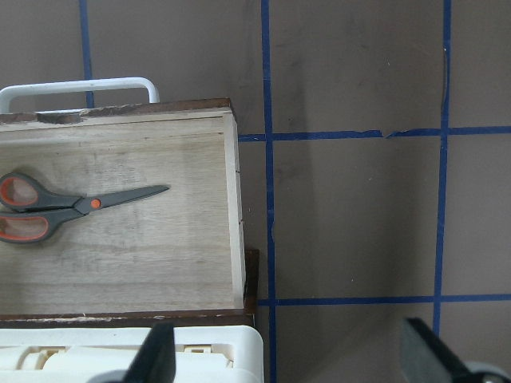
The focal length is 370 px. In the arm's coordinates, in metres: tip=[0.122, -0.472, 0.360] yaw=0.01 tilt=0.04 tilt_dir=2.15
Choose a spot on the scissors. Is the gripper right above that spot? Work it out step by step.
Scissors: pixel (43, 211)
Spot straight below the gripper: (273, 214)
Offset right in the picture: about -0.251 m
Offset up in the picture: about 0.027 m
Picture right, in the arm's axes = (cos(yaw), sin(yaw)) = (cos(0.01), sin(0.01)) = (1.000, 0.010)
Picture up, in the arm's axes = (-sin(yaw), cos(yaw)) = (-0.010, 1.000)
Move = offset right * picture right + offset up * picture up = -0.251 * (1.000, 0.010) + 0.027 * (-0.010, 1.000) = (-0.251, 0.024) m
New position = tip + move = (0.122, -0.472) + (-0.251, 0.024) = (-0.129, -0.448) m
Distance to move = sqrt((-0.251)^2 + 0.024^2) = 0.252 m
Lined up (within 0.02 m)? 0.252 >= 0.02, so no
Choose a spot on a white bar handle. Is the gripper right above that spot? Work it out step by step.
White bar handle: pixel (17, 91)
Spot straight below the gripper: (273, 214)
Offset right in the picture: about -0.256 m
Offset up in the picture: about 0.152 m
Picture right, in the arm's axes = (cos(yaw), sin(yaw)) = (cos(0.01), sin(0.01)) = (1.000, 0.010)
Picture up, in the arm's axes = (-sin(yaw), cos(yaw)) = (-0.010, 1.000)
Move = offset right * picture right + offset up * picture up = -0.256 * (1.000, 0.010) + 0.152 * (-0.010, 1.000) = (-0.258, 0.149) m
New position = tip + move = (0.122, -0.472) + (-0.258, 0.149) = (-0.136, -0.323) m
Distance to move = sqrt((-0.258)^2 + 0.149^2) = 0.298 m
Lined up (within 0.02 m)? 0.298 >= 0.02, so no
